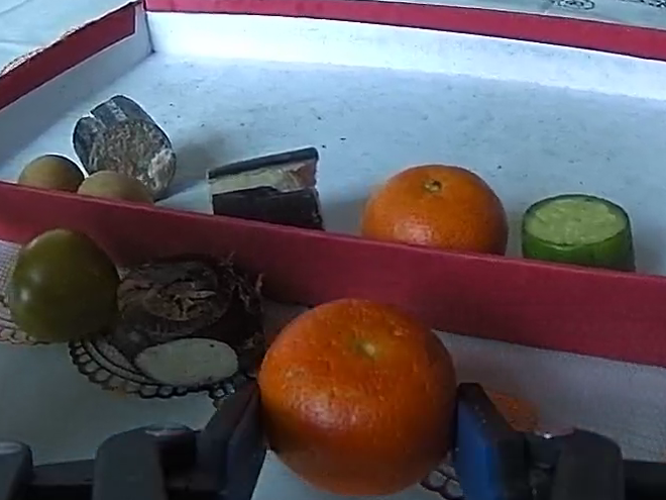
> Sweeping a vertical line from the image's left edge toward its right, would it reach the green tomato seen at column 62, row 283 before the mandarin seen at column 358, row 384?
yes
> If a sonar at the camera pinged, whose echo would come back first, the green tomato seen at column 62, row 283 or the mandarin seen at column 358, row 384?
the mandarin
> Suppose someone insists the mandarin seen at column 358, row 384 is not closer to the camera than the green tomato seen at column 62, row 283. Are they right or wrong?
wrong
